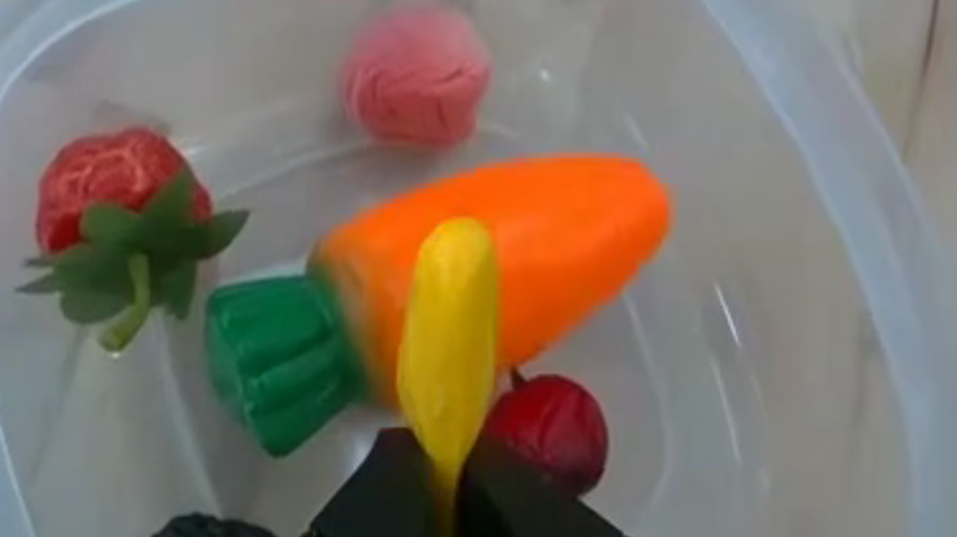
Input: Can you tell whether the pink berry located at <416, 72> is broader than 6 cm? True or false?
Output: false
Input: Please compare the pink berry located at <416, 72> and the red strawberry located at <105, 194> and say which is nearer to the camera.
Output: red strawberry
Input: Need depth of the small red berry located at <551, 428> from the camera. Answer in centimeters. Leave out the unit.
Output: 16.5
